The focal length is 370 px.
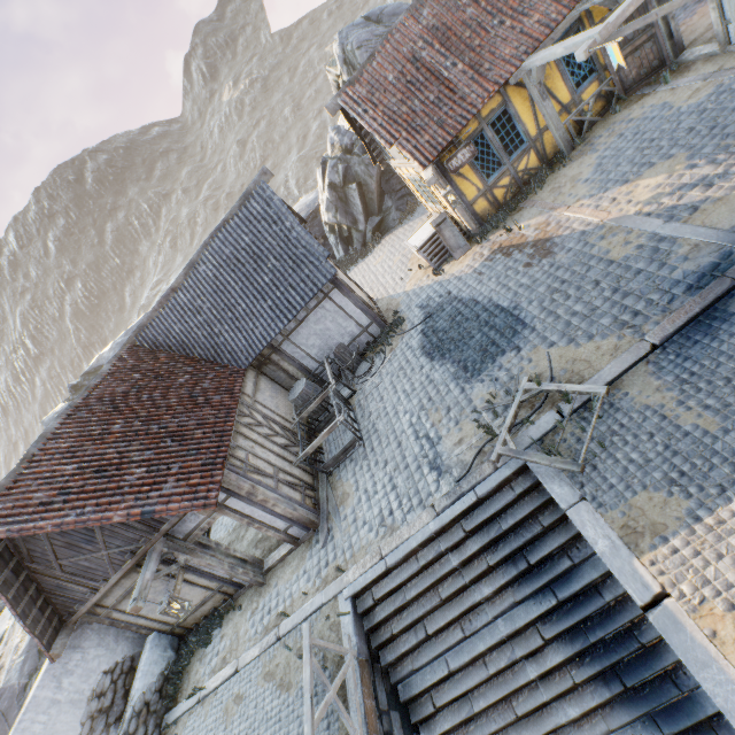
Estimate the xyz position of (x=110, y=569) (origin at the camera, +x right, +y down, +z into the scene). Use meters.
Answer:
(-5.72, 4.49, 8.20)

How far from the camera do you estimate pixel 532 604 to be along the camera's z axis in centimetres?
598

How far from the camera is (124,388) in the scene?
413 inches

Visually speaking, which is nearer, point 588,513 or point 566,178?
point 588,513

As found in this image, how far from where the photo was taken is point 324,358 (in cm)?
1251

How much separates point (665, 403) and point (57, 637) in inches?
520

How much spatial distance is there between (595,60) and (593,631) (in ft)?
45.2

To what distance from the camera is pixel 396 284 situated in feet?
48.1

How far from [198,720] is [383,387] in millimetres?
8913

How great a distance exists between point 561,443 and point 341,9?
96.5 m

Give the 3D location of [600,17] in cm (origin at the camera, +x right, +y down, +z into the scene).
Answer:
(625, -940, 988)

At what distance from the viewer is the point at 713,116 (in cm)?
789

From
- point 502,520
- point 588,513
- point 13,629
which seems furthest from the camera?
point 13,629

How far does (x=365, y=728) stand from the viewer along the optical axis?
5.61 m

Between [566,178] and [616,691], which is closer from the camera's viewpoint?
[616,691]

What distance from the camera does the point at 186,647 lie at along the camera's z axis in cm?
992

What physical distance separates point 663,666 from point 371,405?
7570 mm

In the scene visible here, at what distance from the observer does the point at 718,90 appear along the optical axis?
27.1 ft

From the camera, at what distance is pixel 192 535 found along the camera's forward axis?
8523 mm

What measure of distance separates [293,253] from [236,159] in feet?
235

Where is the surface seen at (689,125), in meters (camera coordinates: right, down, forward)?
(7.22, -5.42, 8.23)

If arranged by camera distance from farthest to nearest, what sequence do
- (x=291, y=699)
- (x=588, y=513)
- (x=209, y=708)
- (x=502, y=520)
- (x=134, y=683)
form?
(x=134, y=683), (x=209, y=708), (x=291, y=699), (x=502, y=520), (x=588, y=513)

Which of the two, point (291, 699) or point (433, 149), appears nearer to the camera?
point (291, 699)
